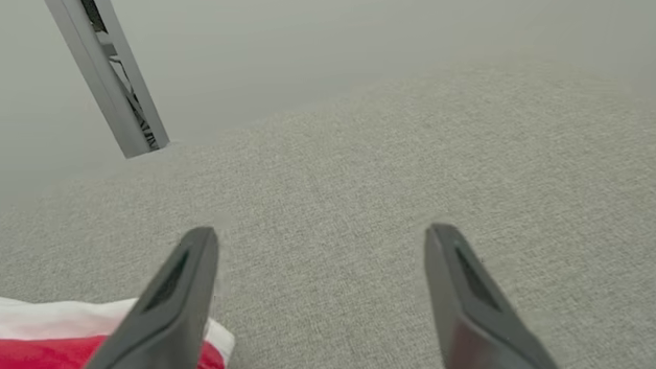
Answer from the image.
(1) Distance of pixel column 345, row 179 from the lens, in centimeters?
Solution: Close to 31.1cm.
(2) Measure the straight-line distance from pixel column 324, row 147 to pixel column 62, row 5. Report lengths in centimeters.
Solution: Around 38.4cm.
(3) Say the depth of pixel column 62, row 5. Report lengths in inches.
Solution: It's about 21.2in away.
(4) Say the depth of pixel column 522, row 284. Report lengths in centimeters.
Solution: It's roughly 21.8cm from the lens.
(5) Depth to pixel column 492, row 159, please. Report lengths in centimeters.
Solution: Around 30.0cm.
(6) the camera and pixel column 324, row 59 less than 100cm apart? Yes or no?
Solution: yes
